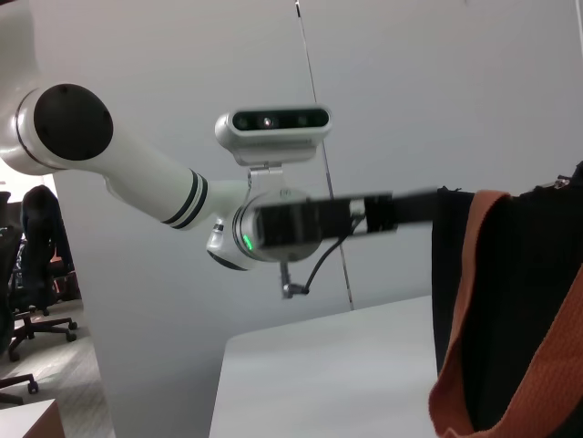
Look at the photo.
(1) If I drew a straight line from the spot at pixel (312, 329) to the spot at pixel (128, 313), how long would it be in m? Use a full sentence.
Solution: The straight-line distance between the spot at pixel (312, 329) and the spot at pixel (128, 313) is 0.285 metres.
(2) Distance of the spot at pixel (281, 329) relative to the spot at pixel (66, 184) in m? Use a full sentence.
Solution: The real-world distance between the spot at pixel (66, 184) and the spot at pixel (281, 329) is approximately 0.386 metres.
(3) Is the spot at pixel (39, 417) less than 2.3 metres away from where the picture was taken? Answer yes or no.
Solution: Yes.
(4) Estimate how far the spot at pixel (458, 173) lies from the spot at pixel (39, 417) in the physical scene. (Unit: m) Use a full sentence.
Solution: The vector from the spot at pixel (39, 417) to the spot at pixel (458, 173) has a length of 0.986 metres.
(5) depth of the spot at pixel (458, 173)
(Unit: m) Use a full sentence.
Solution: The camera is separated from the spot at pixel (458, 173) by 0.874 metres.
